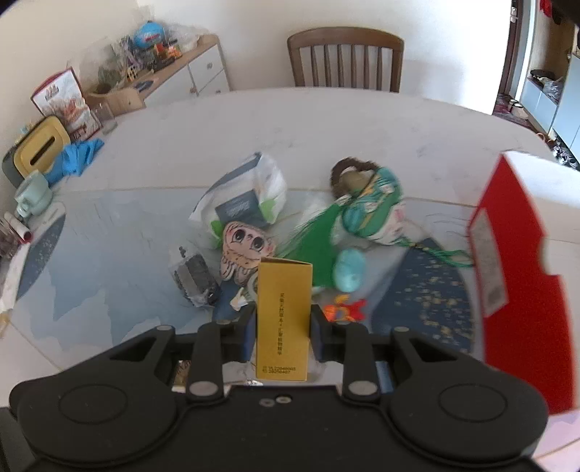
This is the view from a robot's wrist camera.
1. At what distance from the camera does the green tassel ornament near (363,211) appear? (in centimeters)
approximately 22.3 cm
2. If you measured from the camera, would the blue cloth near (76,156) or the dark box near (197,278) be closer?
the dark box
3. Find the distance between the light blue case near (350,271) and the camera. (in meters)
approximately 0.222 m
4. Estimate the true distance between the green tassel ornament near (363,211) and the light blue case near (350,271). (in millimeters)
approximately 52 mm
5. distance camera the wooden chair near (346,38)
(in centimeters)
approximately 78.9 cm
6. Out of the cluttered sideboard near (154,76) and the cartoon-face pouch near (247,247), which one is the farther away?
the cluttered sideboard
